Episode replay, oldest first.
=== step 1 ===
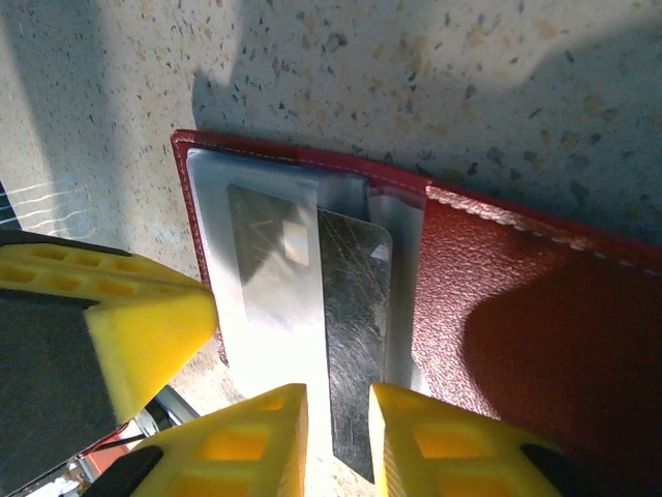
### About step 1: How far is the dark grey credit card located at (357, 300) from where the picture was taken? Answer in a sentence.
The dark grey credit card located at (357, 300) sits about 9.8 centimetres away.

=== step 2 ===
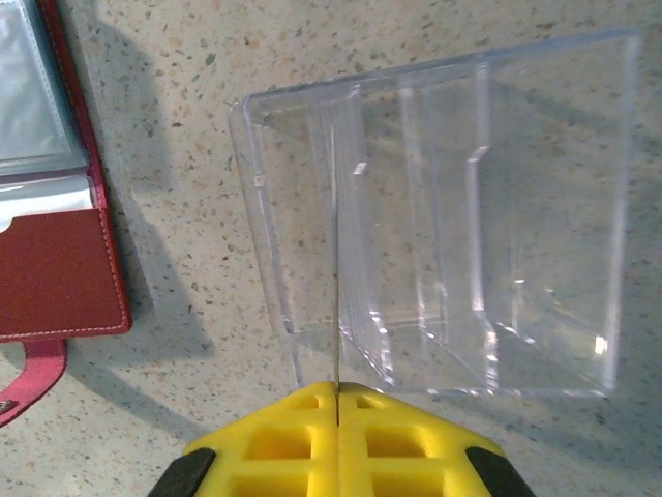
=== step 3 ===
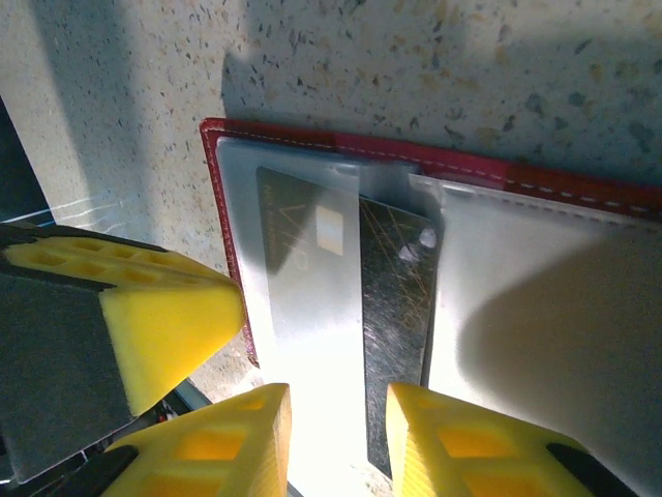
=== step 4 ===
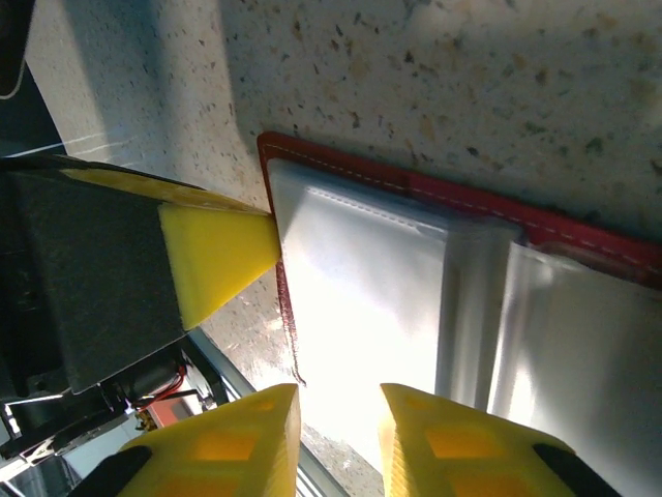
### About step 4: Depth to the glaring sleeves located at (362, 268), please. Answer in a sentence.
It's 9.6 centimetres away.

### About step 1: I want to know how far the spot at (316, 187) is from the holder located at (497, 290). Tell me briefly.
Just about 4.4 centimetres.

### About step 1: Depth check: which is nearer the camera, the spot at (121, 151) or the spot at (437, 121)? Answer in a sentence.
The spot at (437, 121) is the nearer one.

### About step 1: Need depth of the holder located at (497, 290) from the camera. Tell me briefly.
7.3 centimetres, roughly.

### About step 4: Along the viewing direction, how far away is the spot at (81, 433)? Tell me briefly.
Depth: 33.4 centimetres.

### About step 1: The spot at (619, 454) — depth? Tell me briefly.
About 7.0 centimetres.

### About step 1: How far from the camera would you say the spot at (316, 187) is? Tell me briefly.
Approximately 9.2 centimetres.

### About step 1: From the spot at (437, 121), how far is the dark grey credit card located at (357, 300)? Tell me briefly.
About 4.4 centimetres, straight-line.

